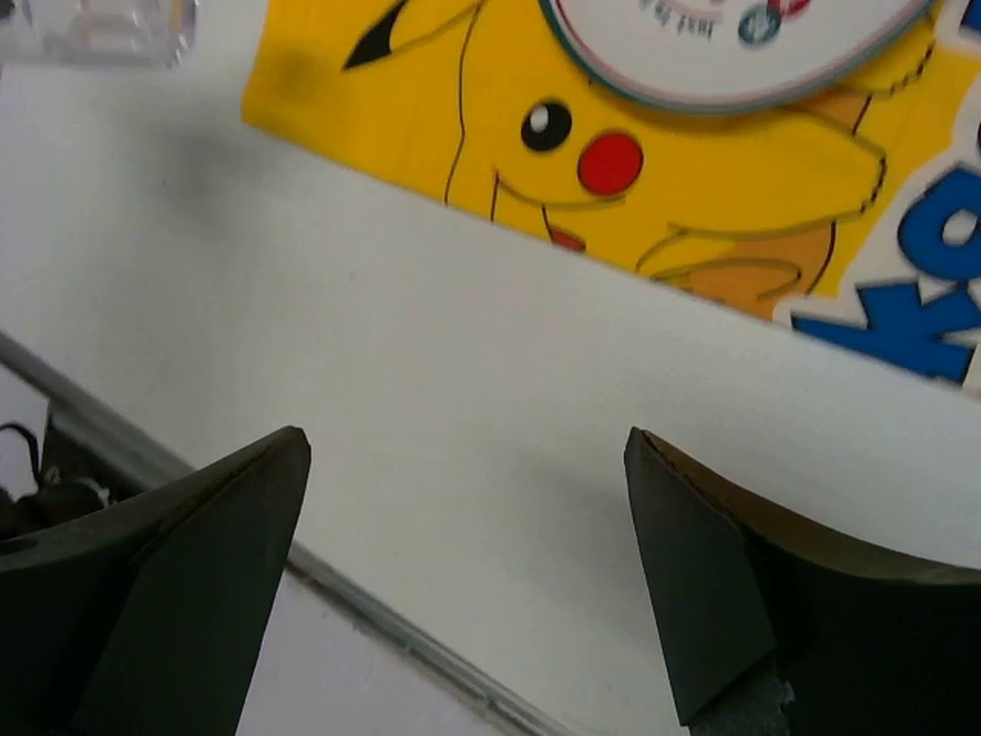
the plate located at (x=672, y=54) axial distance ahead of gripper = 9.0 in
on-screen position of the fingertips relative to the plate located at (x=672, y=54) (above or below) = below
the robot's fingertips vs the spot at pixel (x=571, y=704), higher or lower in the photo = higher
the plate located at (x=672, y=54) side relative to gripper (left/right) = right
